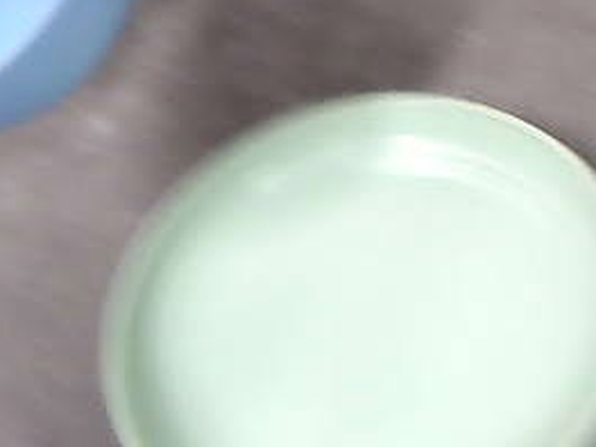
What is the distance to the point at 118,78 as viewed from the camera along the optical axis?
1.707 feet

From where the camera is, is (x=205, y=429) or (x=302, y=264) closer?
(x=205, y=429)

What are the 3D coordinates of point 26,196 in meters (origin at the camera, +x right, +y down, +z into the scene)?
(-0.134, -0.014, 0.494)

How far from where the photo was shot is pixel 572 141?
1.408ft

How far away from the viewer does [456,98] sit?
456 millimetres

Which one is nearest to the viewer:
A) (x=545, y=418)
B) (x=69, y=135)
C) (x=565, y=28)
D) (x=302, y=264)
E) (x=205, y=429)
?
(x=545, y=418)

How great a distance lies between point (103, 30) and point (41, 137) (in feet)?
0.537

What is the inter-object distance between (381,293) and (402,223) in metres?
0.033

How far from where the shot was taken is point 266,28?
511 mm

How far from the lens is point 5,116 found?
363mm

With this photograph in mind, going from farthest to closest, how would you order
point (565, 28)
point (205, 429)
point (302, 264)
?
point (565, 28) → point (302, 264) → point (205, 429)

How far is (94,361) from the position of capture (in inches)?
17.02

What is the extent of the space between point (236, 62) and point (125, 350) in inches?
6.59

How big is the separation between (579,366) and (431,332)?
0.055 m

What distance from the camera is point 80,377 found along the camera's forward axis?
0.430 m

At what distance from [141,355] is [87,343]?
0.041 meters

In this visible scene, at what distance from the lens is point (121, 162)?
0.489m

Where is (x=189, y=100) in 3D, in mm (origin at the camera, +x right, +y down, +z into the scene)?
(-53, -60, 499)

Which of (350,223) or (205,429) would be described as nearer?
(205,429)

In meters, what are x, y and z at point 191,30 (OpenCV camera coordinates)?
(-0.055, -0.099, 0.524)

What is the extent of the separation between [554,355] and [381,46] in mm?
175

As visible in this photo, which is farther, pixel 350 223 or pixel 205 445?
pixel 350 223

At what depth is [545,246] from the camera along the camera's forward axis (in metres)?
0.398
